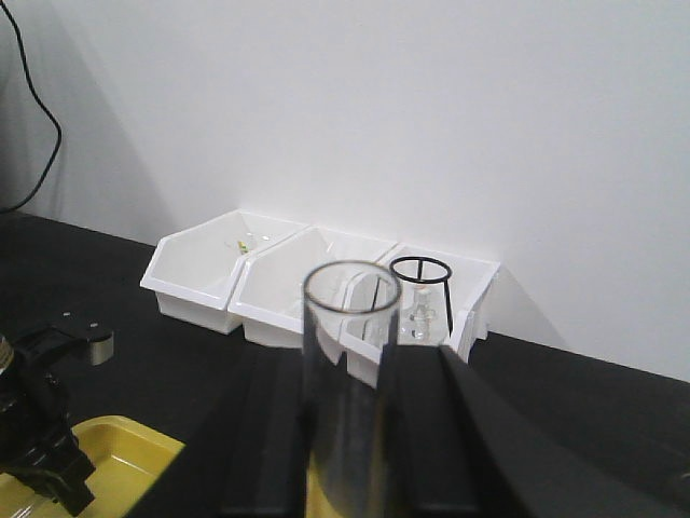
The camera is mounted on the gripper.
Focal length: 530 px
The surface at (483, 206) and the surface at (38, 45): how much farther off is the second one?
0.314m
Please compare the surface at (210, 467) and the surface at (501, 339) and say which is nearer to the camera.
the surface at (210, 467)
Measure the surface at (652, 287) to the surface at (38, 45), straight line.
1.177m
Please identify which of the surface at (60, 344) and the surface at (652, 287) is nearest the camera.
the surface at (60, 344)
